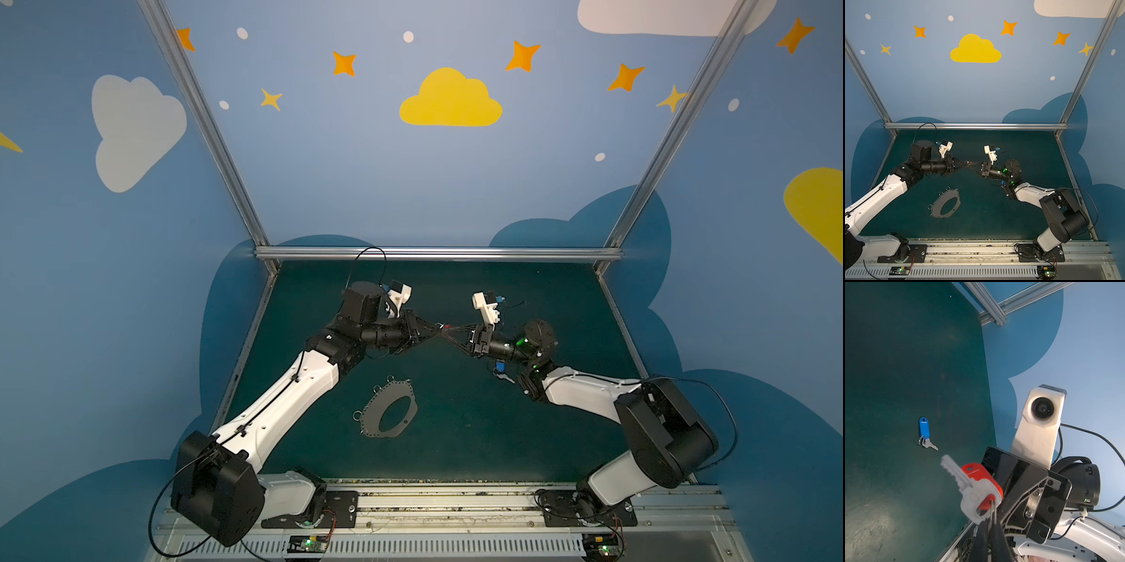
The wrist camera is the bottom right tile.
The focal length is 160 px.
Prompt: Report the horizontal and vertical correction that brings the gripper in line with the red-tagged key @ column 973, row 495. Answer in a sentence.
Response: Move the gripper 0.4 inches to the left and 0.2 inches up.

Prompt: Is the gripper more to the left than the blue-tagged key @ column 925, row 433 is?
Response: no

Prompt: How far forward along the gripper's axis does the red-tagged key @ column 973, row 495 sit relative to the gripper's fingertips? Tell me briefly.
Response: Looks like 0.8 inches.

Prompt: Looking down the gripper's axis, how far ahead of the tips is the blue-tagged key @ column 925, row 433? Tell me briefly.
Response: 10.6 inches in the pointing direction.

